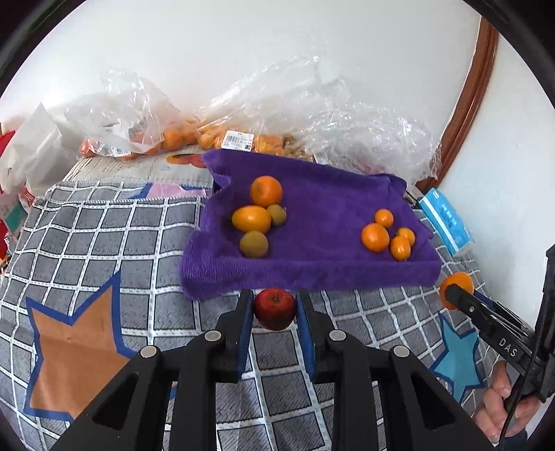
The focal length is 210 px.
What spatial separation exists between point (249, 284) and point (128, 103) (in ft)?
0.861

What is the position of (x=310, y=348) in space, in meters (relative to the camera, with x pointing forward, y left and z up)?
(0.074, -0.014, -0.041)

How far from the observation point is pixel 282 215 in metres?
0.245

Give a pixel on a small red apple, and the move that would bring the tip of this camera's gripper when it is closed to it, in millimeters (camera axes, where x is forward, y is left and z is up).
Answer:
(275, 308), offset (-25, -1, 1)

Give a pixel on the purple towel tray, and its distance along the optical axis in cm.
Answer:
(312, 274), 18.9 cm

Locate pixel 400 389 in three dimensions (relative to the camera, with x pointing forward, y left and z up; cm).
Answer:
(4.6, -3.9, -4.6)

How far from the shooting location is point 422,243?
28.4cm

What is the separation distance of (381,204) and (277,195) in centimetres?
22.1

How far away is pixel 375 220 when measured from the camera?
12.32 inches

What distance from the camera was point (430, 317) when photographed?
0.220 meters

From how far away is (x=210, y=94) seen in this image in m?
0.346

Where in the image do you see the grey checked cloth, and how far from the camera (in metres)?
(104, 236), 0.181 metres

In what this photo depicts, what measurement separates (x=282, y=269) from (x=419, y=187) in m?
0.707

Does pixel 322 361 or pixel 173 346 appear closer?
pixel 322 361

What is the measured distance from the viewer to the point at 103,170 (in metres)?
0.245

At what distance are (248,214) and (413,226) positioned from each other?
0.915 ft

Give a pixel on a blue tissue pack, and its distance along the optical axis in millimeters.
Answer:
(446, 222), 346 millimeters

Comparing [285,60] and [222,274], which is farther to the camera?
[285,60]

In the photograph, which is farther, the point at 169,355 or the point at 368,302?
the point at 368,302

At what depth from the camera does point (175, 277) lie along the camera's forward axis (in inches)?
6.79

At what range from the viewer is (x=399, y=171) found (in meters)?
0.458
